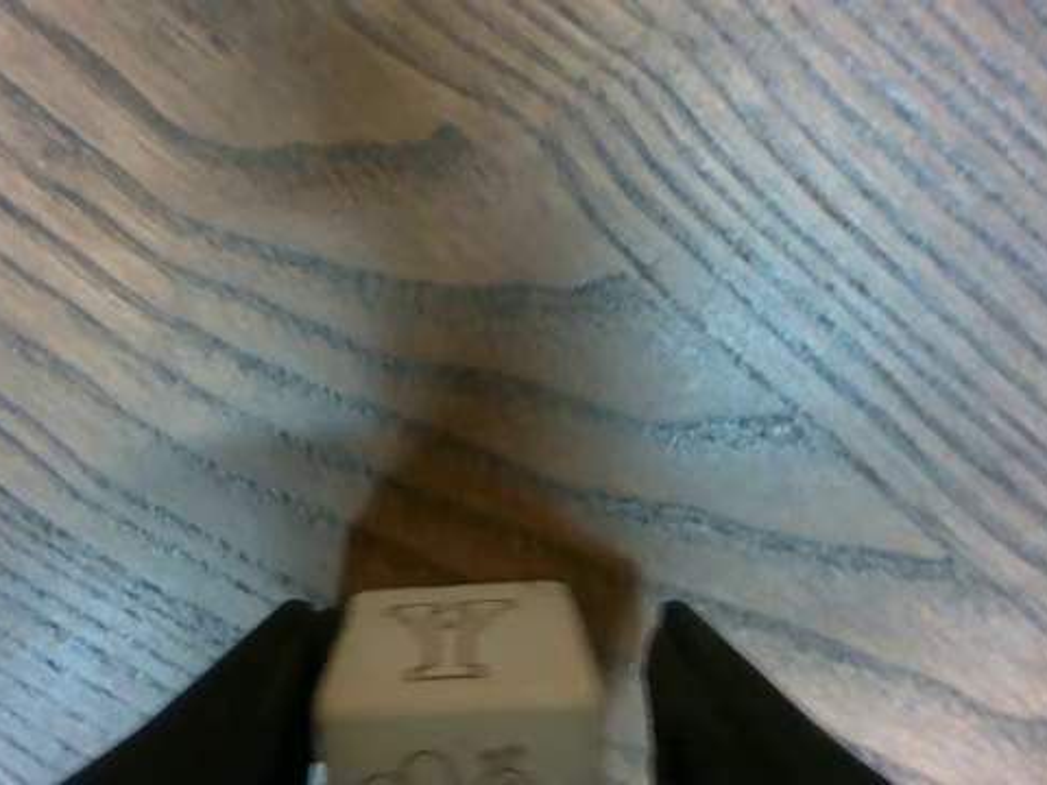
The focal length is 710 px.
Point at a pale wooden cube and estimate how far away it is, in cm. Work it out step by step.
Position in the image: (459, 690)
Endpoints: (321, 683), (600, 683)
Size in the image = 600 - 321 = 279 px
Physical size: about 3.1 cm
Distance = focal length * physical size / size in the image = 710 * 3.1 / 279 = 7.9 cm
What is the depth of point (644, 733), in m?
0.107
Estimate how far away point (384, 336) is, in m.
0.099
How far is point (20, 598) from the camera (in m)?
0.105
